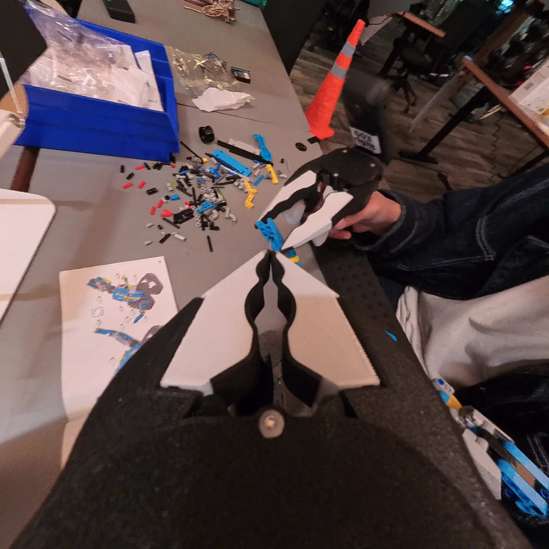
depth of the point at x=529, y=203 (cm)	35
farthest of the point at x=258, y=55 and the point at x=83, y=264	point at x=258, y=55
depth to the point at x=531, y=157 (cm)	371
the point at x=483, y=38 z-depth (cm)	360
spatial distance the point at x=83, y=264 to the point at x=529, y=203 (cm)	65
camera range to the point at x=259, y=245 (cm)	43
